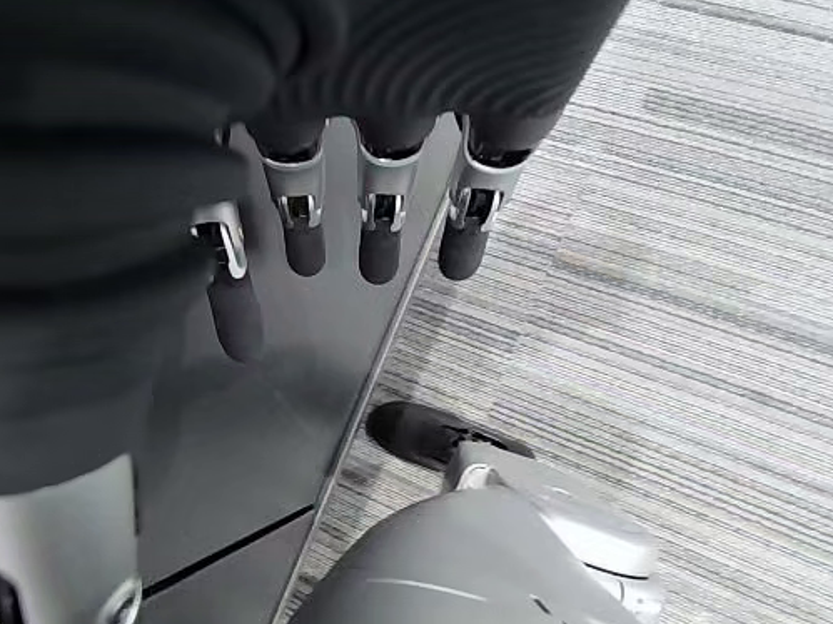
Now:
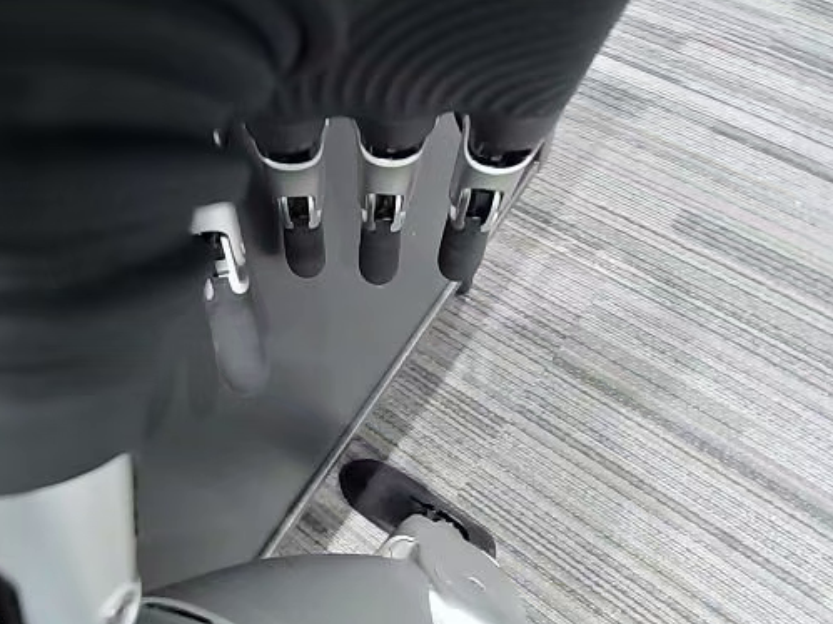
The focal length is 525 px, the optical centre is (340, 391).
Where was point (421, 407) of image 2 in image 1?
[433, 340]
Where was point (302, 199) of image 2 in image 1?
on the gripper
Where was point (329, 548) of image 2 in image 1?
[374, 496]
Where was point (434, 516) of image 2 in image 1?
[471, 438]
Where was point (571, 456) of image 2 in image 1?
[590, 353]
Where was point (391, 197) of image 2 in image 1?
on the gripper
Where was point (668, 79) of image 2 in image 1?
out of view
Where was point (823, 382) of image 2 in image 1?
[819, 226]
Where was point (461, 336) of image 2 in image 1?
hidden
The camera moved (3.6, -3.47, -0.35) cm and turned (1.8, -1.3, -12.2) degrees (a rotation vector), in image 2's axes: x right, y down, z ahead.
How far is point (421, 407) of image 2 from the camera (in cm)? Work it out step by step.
Match in image 1: (433, 340)
Lens distortion: small
Corrected for the turn = (433, 340) rotated by (-1.8, 1.3, 12.2) degrees = (452, 378)
Shift in x = 452 - 421 = 31 px
Pixels from centre = 452 - 340 = 112 px
Depth = (focal length × move right - pixels from centre × move ahead) / shift = (525 × 3.6 - 112 × (-0.35)) / 31 = (1890 - (-39.2)) / 31 = 1929.2 / 31 = 62.2 cm
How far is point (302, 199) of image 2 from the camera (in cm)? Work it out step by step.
Match in image 1: it moves with the camera, so can't triangulate
Depth ≈ 14.5 cm
